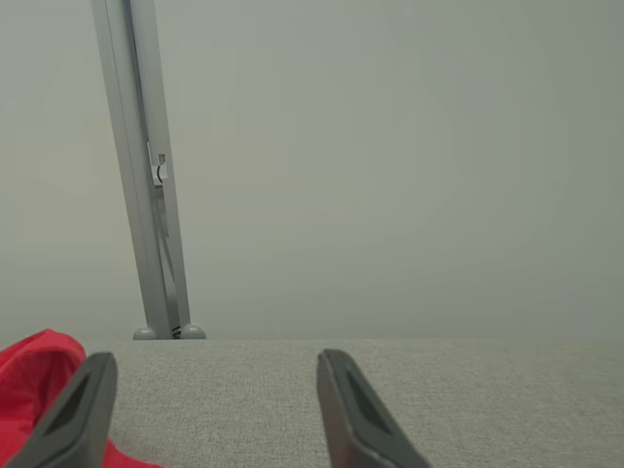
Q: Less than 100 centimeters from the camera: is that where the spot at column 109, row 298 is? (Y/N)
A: Y.
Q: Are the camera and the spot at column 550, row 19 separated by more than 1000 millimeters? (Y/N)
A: N.
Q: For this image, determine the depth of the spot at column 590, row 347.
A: It's about 47.4 centimeters away.
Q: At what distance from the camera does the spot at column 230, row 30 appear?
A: 64.7 centimeters from the camera.
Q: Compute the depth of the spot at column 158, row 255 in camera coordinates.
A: Maybe 72.7 centimeters.
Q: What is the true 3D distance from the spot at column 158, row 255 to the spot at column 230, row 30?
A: approx 31.3 centimeters
